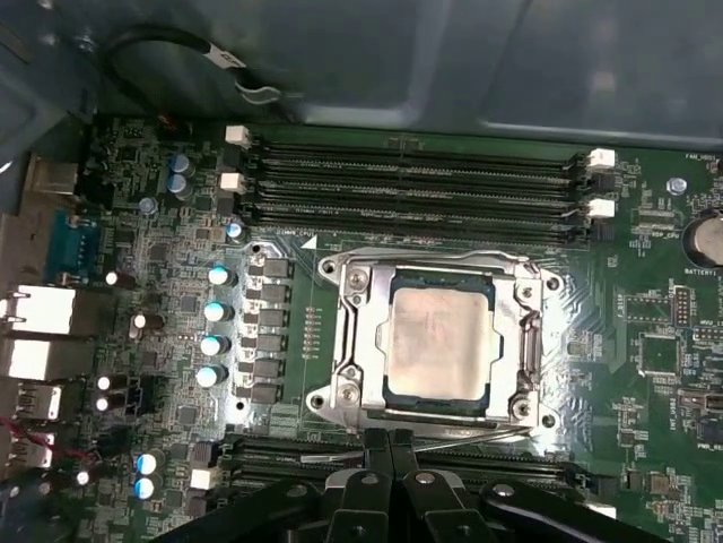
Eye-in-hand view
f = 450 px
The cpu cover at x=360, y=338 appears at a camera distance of 7.1in.
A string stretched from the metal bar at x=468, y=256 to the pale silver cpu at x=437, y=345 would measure 1.6in.
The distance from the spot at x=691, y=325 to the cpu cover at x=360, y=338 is 5.4in.
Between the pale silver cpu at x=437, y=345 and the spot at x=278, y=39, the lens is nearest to the spot at x=278, y=39.
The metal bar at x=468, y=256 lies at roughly 7.4in from the camera.
